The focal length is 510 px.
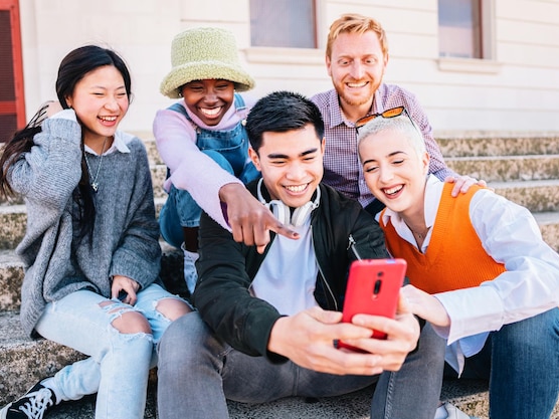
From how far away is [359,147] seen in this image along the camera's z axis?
1.80 m

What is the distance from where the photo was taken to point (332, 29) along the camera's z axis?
7.90 ft

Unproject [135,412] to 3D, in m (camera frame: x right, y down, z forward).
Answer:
(-0.42, 0.59, 1.48)

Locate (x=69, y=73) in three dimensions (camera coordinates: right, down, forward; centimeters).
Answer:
(-80, -52, 196)

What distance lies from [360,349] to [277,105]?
0.85m

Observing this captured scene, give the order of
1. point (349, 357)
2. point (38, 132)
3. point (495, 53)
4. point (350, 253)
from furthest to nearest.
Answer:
1. point (495, 53)
2. point (38, 132)
3. point (350, 253)
4. point (349, 357)

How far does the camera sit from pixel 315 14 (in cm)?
576

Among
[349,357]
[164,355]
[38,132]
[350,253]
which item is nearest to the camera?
[349,357]

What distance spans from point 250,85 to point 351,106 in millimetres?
474

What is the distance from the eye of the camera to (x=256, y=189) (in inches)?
67.9

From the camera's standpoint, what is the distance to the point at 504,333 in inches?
59.2

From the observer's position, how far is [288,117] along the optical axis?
1.63 m

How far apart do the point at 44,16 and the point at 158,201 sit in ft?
8.96

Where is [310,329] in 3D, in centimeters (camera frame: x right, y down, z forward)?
(7, 27, 114)

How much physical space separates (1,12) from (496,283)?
16.5 feet

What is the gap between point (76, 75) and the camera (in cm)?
196

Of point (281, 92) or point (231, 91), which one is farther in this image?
point (231, 91)

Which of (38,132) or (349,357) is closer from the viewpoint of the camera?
(349,357)

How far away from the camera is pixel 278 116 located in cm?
163

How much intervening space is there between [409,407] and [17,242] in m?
2.01

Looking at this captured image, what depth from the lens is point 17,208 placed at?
2595 millimetres

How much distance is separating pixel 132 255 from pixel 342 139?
107cm
